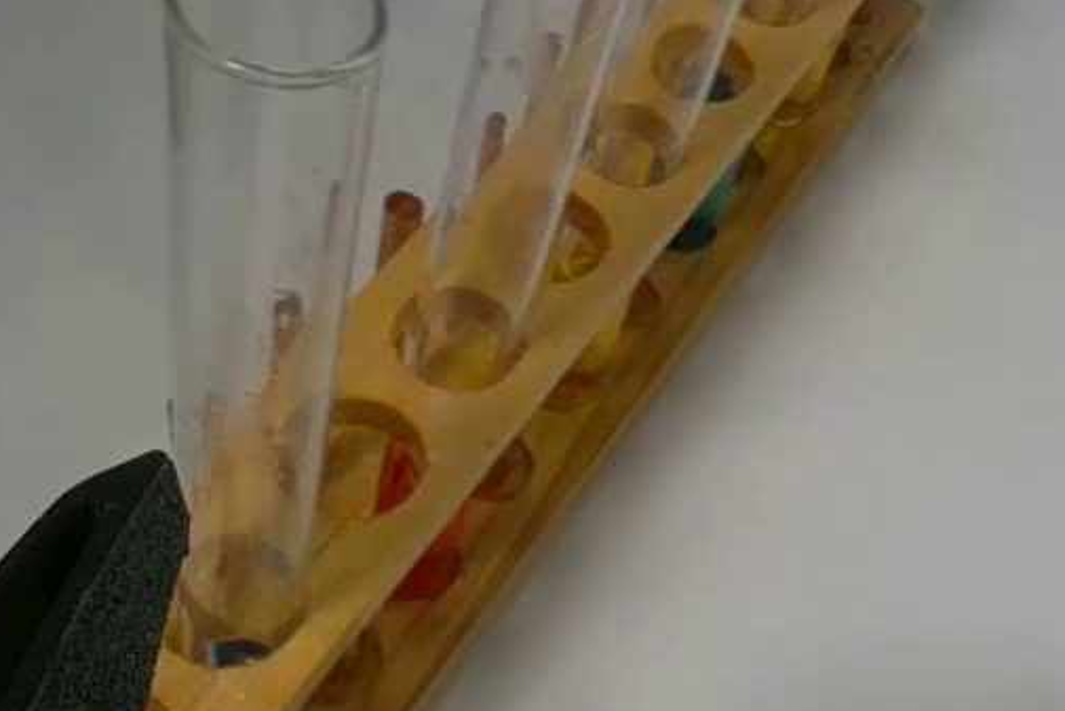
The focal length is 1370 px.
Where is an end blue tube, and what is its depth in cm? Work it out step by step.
Position in the image: (268, 275)
Opposite edges: (171, 299), (349, 299)
Span in pixels = 349 - 171 = 178 px
Actual span ≈ 1.8 cm
Depth = focal length · actual span / span in pixels = 1370 · 1.8 / 178 = 13.9 cm
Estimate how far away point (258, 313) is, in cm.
14.0
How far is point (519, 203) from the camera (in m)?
0.209
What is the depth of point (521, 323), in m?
0.228
